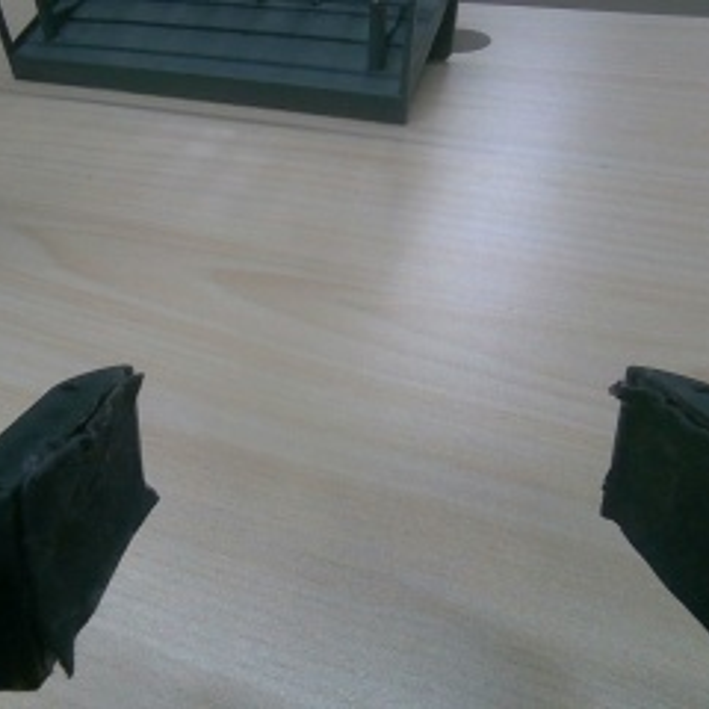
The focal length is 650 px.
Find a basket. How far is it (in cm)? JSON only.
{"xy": [223, 45], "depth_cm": 32.5}
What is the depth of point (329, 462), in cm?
15.5
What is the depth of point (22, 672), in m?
0.07
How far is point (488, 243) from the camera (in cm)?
22.3
